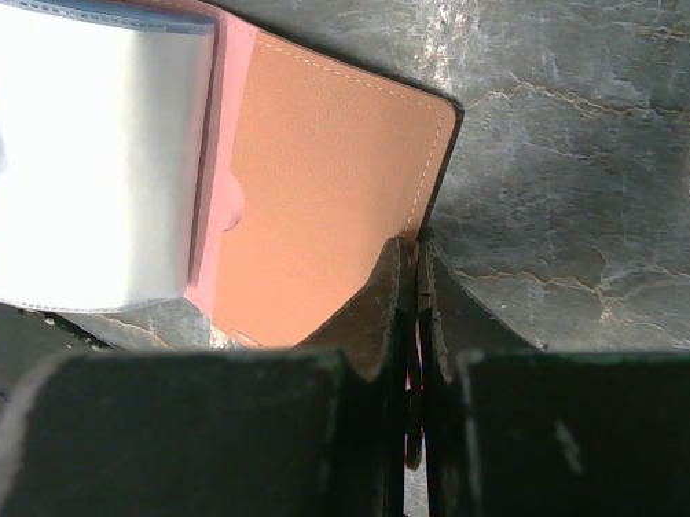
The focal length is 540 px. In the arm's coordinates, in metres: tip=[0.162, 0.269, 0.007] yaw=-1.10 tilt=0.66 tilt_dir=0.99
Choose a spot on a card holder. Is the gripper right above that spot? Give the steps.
Card holder: at (325, 153)
Where the gripper would land: (417, 248)
Gap right in the picture ~ -0.027 m
Gap up in the picture ~ 0.026 m
Picture right, in the arm's axes = (cos(yaw), sin(yaw)) = (cos(-1.10), sin(-1.10)) = (0.454, -0.891)
Picture up, in the arm's axes = (-sin(yaw), cos(yaw)) = (0.891, 0.454)
Move = gap right * picture right + gap up * picture up = -0.027 * (0.454, -0.891) + 0.026 * (0.891, 0.454) = (0.011, 0.036) m
New position = tip + move = (0.162, 0.269) + (0.011, 0.036) = (0.173, 0.305) m
Distance to move = sqrt(0.011**2 + 0.036**2) = 0.038 m
Lined up (within 0.02 m)? 0.038 >= 0.02, so no
